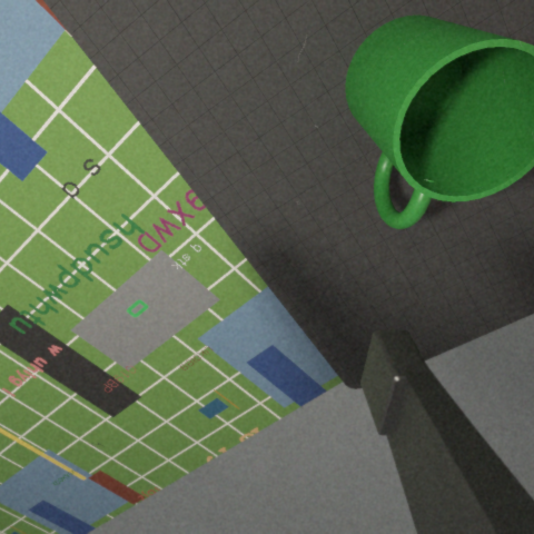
1. how much do i slide the jaws over and up or down so they're lined up on the mug at <453, 112>
A rough figure will do. Tell me briefly.
Shift 17 cm to the right and 0 cm up.
2. What's the forward offset of the mug at <453, 112> from the fingertips along the tool axis? A rough figure will do. Tell me briefly.
The mug at <453, 112>: 23 cm.
3. How far is the spot at <20, 250> from the end of the gripper fingers? A rough figure will do. Tell me briefly.
The fingertips are 31 cm from the spot at <20, 250>.
4. Where does the spot at <225, 141> sit, left or right, with respect to the gripper? Tell me briefly.
I'm going with right.
5. What's the approach distance from the fingertips to the spot at <225, 141>? A rough figure will do. Tell me briefly.
Something like 25 cm.
